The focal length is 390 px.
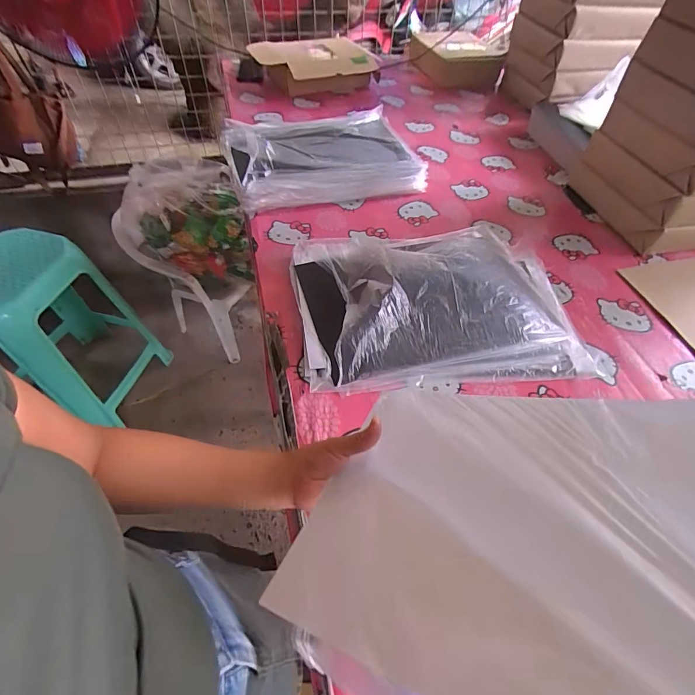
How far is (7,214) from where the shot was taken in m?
1.57

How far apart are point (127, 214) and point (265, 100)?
0.54 metres

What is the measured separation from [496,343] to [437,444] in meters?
0.26

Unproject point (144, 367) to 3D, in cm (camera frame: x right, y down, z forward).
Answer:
(-76.8, 7.6, 148.4)

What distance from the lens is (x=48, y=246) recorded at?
43.41 inches

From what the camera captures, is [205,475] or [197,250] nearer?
[205,475]

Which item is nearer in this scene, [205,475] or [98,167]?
[205,475]

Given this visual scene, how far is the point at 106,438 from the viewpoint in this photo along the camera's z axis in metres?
0.36

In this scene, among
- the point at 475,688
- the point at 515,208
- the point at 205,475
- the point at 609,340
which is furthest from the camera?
the point at 515,208

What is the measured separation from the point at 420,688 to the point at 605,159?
934 millimetres

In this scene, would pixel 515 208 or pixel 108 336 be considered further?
pixel 108 336

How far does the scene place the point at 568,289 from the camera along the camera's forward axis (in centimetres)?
68.9

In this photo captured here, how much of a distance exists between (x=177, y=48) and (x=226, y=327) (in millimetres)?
947

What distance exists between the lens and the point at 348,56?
111.9cm

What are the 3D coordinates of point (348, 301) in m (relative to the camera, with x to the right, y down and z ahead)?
(0.002, -0.072, 0.618)

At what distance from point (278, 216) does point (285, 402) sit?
0.42 m

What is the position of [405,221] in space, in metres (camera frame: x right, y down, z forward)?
(0.119, -0.258, 0.802)

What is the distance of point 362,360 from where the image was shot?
531 millimetres

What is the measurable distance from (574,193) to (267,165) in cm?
68.3

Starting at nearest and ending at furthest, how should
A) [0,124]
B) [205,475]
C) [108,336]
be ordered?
[205,475] < [0,124] < [108,336]

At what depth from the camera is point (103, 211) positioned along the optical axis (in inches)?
62.56

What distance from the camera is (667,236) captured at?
0.72 metres

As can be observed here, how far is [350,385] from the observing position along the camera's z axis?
535 mm
